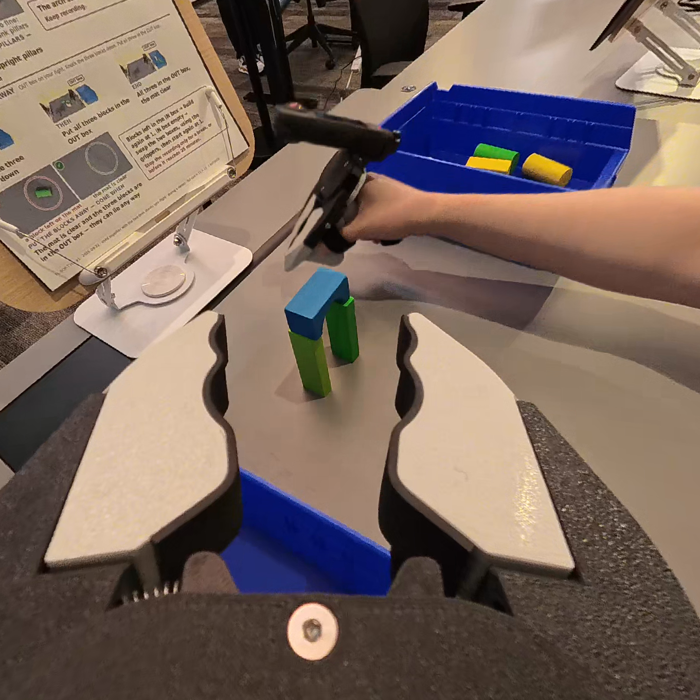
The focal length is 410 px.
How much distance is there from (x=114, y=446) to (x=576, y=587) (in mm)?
79

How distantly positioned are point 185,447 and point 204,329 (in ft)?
0.142

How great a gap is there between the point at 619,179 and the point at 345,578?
25.51 inches

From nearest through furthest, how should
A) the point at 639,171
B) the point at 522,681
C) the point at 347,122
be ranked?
the point at 522,681, the point at 347,122, the point at 639,171

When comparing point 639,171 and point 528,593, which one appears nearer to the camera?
point 528,593

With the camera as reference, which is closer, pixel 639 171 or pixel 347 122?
pixel 347 122

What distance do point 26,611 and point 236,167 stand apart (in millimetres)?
518

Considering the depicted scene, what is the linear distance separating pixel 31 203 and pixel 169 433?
1.258 ft

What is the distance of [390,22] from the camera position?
1335 millimetres

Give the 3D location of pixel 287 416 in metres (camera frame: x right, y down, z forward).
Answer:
(-0.067, 0.069, 0.426)

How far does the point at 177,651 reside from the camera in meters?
0.046

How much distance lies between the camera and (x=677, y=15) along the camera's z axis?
871mm

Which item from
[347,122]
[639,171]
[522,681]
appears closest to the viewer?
[522,681]

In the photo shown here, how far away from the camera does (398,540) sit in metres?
0.077

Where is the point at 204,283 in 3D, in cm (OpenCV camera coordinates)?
(-20.4, -9.2, 55.6)

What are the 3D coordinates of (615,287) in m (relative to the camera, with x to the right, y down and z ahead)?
(0.242, -0.058, 0.404)

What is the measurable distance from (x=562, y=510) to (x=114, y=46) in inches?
19.88

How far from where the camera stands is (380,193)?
1.466ft

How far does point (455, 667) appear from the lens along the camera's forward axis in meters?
0.049

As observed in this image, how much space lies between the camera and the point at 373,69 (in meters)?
1.318

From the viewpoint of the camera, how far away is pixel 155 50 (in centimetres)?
39.7

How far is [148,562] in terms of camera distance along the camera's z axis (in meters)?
0.060
